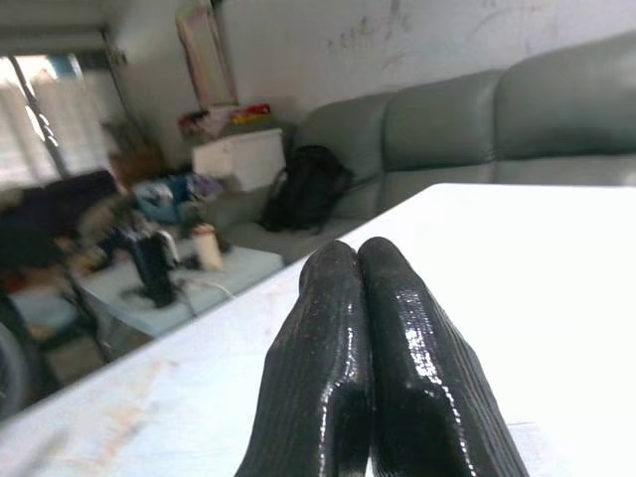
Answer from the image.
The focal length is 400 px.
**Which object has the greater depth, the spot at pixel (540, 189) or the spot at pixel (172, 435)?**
the spot at pixel (540, 189)

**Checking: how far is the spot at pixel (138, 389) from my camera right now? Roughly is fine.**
36 centimeters

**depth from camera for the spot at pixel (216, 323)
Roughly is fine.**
45 centimeters

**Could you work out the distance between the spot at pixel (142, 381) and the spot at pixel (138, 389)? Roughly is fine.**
1 centimeter

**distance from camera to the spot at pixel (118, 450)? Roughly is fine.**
30 centimeters

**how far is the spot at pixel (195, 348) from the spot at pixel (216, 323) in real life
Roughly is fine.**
5 centimeters

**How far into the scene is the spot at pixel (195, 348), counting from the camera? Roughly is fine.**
41 centimeters

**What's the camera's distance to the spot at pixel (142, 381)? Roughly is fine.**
37 centimeters

